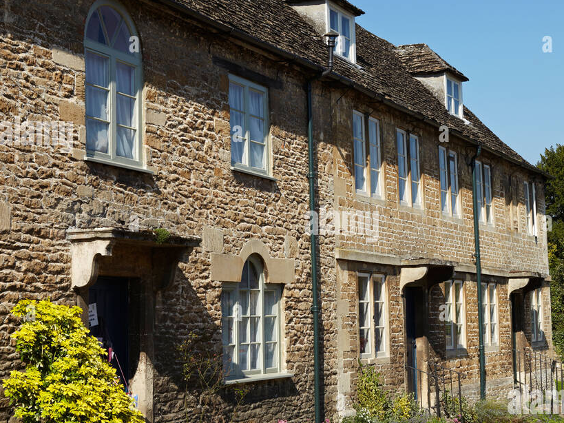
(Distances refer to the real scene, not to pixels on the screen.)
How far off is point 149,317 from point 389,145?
799cm

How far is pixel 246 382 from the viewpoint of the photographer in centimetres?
1204

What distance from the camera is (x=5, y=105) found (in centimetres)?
904

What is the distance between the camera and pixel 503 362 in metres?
21.3

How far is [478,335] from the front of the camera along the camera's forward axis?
19.9m

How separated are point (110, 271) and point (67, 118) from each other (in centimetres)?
185

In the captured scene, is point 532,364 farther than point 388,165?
Yes

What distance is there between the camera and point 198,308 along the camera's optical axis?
11361mm

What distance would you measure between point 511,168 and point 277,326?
1266 cm

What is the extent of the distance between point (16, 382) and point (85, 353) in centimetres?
73

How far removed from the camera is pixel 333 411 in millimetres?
14116

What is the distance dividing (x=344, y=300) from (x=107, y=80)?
6228 millimetres

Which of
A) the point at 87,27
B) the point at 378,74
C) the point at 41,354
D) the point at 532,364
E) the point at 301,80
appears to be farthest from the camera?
the point at 532,364

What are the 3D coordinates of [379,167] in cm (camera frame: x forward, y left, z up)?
(1655, -196, 88)

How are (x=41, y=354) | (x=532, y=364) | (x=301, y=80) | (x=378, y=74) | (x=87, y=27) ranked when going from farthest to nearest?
(x=532, y=364) > (x=378, y=74) > (x=301, y=80) > (x=87, y=27) > (x=41, y=354)

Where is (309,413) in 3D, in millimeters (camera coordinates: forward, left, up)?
(13534, -456, -3371)

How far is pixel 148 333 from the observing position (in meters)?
10.5

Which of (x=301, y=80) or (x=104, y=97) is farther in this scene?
(x=301, y=80)

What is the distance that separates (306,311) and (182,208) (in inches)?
136

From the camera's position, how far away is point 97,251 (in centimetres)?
938

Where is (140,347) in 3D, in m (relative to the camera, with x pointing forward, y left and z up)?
(10.45, 1.79, -1.72)

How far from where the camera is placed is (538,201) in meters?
25.6

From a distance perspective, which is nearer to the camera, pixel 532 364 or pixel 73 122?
pixel 73 122
